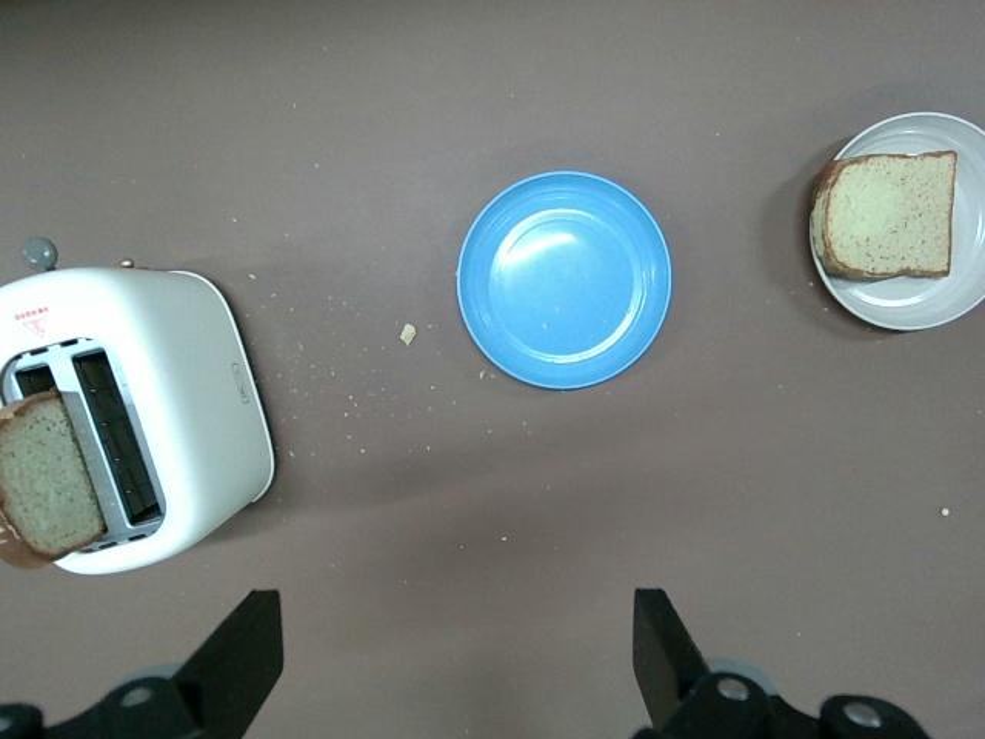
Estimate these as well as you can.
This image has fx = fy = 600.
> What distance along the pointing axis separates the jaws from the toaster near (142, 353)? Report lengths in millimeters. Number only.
259
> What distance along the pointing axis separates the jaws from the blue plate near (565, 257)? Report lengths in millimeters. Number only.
412
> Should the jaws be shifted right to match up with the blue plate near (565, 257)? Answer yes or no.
yes
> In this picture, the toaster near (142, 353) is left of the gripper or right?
left
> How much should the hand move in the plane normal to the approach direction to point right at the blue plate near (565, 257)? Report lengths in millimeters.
74 right; 138 up
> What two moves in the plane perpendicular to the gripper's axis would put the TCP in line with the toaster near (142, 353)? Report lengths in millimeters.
240 left; 56 up
